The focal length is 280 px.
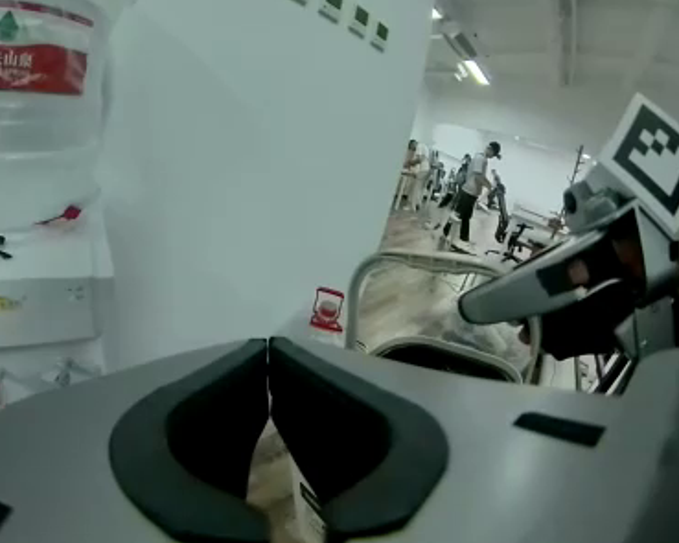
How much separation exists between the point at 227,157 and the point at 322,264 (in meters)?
0.59

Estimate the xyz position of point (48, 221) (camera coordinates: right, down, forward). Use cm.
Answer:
(-37.8, -4.7, 23.7)

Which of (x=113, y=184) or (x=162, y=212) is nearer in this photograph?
(x=113, y=184)

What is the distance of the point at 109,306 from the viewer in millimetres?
291

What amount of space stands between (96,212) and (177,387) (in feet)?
1.41

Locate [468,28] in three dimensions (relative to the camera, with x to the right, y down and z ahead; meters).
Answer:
(2.169, -3.420, 3.145)

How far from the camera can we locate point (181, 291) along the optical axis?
654 millimetres

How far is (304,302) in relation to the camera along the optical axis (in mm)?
1104

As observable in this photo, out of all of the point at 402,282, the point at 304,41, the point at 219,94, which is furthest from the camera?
the point at 402,282

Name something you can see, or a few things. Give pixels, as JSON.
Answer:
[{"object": "folding chair", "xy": [422, 354]}]

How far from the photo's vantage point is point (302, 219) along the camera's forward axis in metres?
0.87

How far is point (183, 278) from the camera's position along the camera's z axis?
2.101 ft

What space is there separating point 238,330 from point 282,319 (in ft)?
0.64

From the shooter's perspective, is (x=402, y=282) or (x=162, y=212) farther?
(x=402, y=282)

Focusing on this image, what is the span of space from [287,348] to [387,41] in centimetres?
106.8

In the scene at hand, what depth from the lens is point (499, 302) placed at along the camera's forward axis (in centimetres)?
18.7

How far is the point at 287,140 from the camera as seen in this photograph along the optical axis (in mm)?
677

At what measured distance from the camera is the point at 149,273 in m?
0.56
